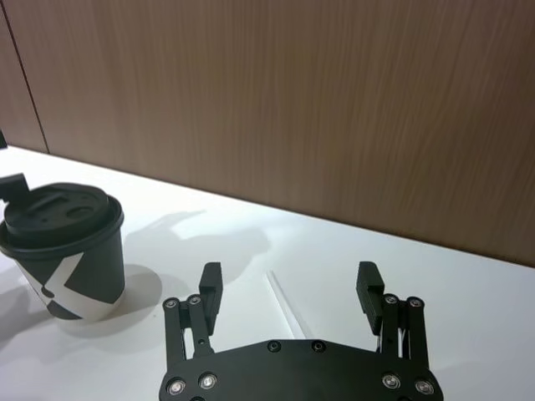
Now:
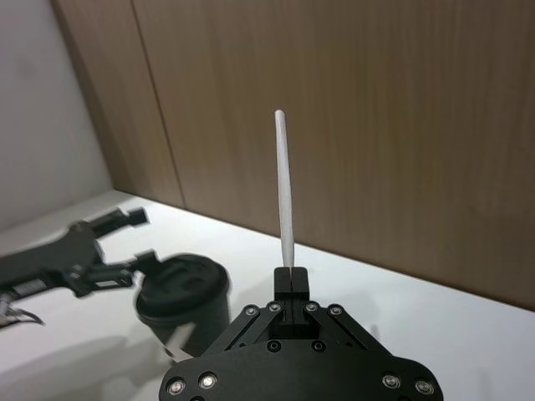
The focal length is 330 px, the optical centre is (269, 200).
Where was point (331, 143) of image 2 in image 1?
[226, 81]
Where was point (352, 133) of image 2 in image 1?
[247, 72]
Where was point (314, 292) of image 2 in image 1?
[207, 231]
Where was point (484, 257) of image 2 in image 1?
[354, 192]
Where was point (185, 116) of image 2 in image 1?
[48, 37]
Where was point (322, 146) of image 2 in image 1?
[216, 84]
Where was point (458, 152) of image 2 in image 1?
[340, 97]
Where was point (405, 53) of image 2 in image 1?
out of view
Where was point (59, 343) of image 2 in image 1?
out of view
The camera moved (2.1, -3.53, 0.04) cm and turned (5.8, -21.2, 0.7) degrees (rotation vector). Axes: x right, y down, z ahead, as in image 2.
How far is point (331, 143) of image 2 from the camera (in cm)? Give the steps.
Same point in image 1: (226, 81)
Lens distortion: small
Without the rotation = (226, 81) rotated by (-5.8, 21.2, -0.7) degrees = (348, 116)
Disparity in y = 116 − 143 = -27 px
Pixels from centre = 116 − 200 = -84 px
Depth = (focal length × move down − pixels from centre × move ahead) / disparity = (330 × (-3.53) − (-84) × 0.04) / (-27) = (-1164.9 − (-3.36)) / (-27) = -1161.54 / (-27) = 43.0 cm
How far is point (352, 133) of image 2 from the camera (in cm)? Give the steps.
Same point in image 1: (247, 72)
Lens distortion: small
Without the rotation = (247, 72) rotated by (-5.8, 21.2, -0.7) degrees = (370, 104)
Disparity in y = 104 − 133 = -29 px
Pixels from centre = 104 − 200 = -96 px
Depth = (focal length × move down − pixels from centre × move ahead) / disparity = (330 × (-3.53) − (-96) × 0.04) / (-29) = (-1164.9 − (-3.84)) / (-29) = -1161.06 / (-29) = 40.0 cm
